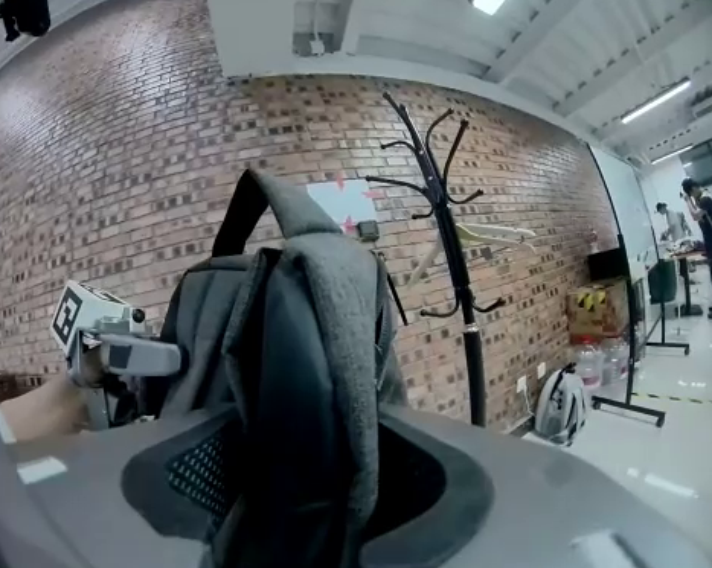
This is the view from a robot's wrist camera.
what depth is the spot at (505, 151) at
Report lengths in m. ~1.52 m.
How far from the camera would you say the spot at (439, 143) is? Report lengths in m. ~1.31 m.
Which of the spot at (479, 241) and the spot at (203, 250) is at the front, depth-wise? The spot at (479, 241).
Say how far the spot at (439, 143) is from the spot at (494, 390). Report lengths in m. ~1.52 m.
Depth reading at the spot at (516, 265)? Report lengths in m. ~1.40 m.
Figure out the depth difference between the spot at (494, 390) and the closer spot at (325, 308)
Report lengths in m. ~1.18 m.
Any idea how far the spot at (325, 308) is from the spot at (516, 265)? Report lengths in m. ~1.69 m.
